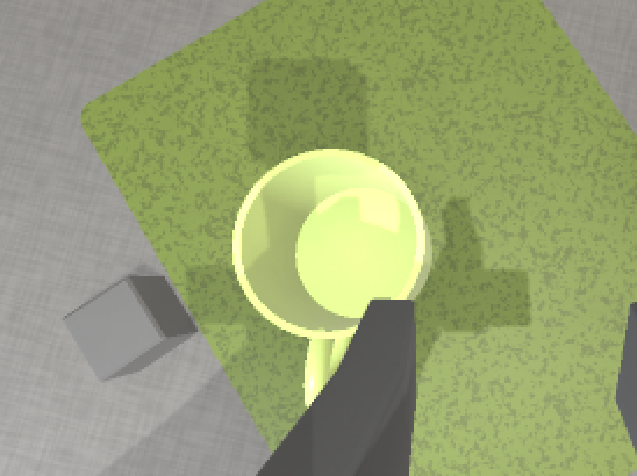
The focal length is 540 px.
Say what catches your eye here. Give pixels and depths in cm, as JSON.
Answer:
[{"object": "block", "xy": [129, 326], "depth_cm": 29.2}, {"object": "mug", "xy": [328, 249], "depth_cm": 30.2}]

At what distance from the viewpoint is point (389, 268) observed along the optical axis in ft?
0.961

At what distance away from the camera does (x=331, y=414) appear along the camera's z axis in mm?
72

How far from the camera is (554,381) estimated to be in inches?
10.60

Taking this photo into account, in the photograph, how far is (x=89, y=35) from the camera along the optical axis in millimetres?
354
